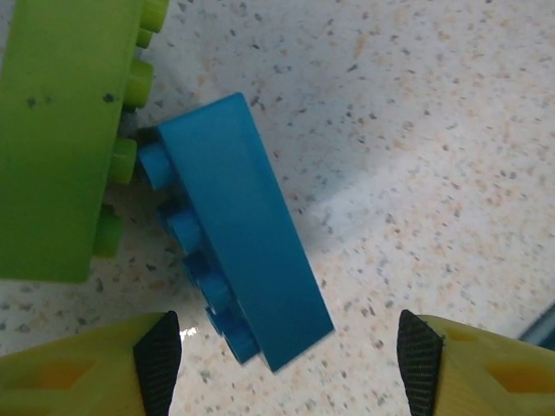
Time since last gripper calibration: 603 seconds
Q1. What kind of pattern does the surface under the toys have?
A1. Brownish speckles on a pale background

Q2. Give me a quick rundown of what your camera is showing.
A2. Two toy building bricks lie on their sides close together, a blue one near the middle and a green one at the left. Part of a dark bluish object shows at the right edge. My two gripper fingers, yellowish with black parts, reach in from the bottom corners.

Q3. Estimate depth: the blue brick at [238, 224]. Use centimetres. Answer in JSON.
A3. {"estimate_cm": 8.6}

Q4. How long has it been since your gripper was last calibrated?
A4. 603 seconds

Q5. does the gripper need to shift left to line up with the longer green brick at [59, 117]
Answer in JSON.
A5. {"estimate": true}

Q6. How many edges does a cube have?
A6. A cube has twelve edges.

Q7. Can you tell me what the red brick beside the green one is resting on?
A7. That brick is blue, not red.

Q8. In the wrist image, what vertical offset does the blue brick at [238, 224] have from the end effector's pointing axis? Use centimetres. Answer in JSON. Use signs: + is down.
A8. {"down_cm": -2.7}

